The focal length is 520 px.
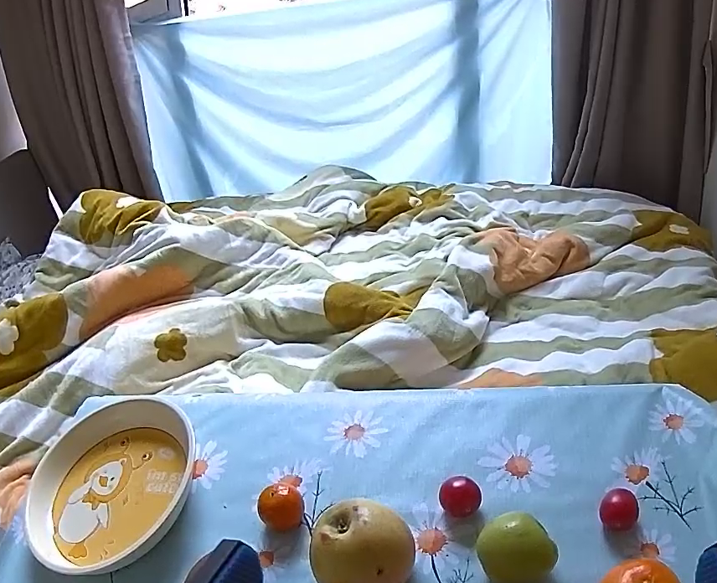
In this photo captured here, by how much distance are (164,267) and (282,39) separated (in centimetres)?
86.8

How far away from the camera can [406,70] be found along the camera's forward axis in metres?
1.49

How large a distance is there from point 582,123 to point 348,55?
723 millimetres

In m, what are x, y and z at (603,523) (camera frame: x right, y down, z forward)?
(0.173, 0.164, 0.311)

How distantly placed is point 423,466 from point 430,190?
1081 millimetres

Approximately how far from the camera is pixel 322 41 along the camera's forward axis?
1.47 m

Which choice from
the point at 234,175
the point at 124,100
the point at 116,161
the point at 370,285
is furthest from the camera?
the point at 234,175

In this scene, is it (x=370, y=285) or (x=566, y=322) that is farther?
(x=370, y=285)

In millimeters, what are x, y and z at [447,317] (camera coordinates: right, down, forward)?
(137, 40, 783)

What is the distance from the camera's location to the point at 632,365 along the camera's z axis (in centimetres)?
62.7

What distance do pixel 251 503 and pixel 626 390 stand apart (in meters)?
0.36

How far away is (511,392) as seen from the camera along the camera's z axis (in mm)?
456

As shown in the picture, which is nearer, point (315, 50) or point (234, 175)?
point (315, 50)

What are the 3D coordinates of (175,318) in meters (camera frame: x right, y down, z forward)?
(-0.351, 0.037, 0.941)

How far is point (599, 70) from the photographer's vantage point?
1192 mm

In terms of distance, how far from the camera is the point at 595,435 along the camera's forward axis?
0.39 meters

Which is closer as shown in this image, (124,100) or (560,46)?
(560,46)

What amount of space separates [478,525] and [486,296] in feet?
1.93

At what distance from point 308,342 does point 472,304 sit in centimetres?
29.0

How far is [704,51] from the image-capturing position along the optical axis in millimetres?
1029

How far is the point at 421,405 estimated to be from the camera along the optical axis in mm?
461

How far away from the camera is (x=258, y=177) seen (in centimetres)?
172.0

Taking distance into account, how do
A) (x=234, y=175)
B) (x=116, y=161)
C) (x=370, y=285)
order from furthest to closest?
(x=234, y=175) > (x=116, y=161) > (x=370, y=285)
